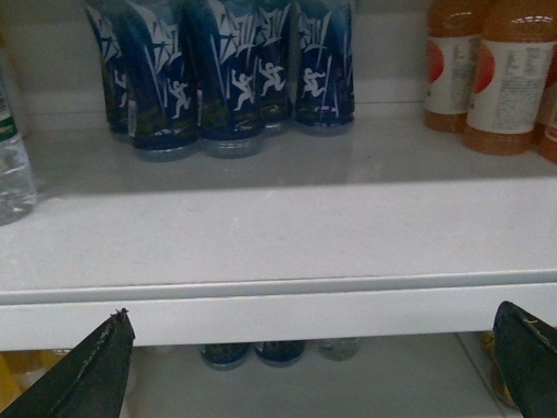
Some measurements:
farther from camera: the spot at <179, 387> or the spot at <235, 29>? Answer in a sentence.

When the spot at <179, 387> and the spot at <235, 29> are compared by camera distance, the farther is the spot at <179, 387>.

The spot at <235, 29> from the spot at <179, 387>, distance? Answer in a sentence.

A string stretched from the spot at <235, 29> to the spot at <179, 387> would measure 42.5 centimetres.

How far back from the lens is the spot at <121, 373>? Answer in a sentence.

The spot at <121, 373> appears at a camera distance of 9.0 centimetres.

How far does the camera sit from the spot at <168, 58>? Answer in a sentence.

The distance between the lens and the spot at <168, 58> is 40.5 centimetres.

